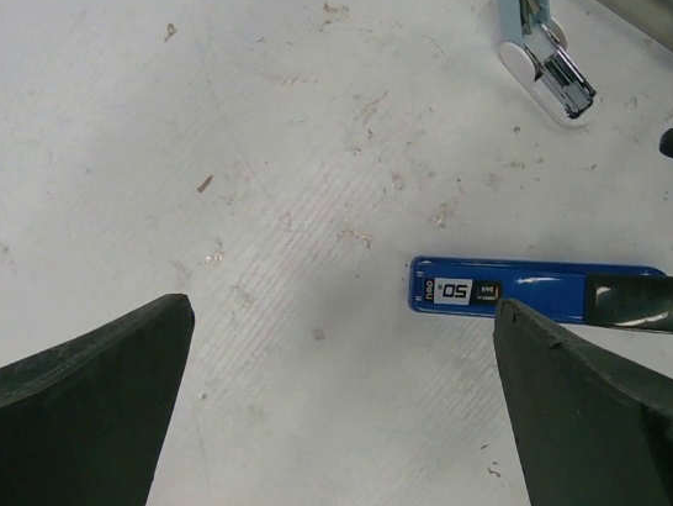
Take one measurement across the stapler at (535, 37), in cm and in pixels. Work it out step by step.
True span ≈ 3.5 cm
Edge pixels: (499, 49), (560, 29)
Span in pixels = sqrt((560 - 499)^2 + (49 - 29)^2) = 64 px
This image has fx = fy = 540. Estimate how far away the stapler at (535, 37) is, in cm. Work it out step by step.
Distance = focal length * true span / span in pixels = 540 * 3.5 / 64 = 29.5 cm
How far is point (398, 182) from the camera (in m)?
0.313
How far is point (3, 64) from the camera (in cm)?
31.3
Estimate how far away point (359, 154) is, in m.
0.313
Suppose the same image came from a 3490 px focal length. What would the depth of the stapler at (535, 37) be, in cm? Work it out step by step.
Distance = focal length * true span / span in pixels = 3490 * 3.5 / 64 = 190.9 cm
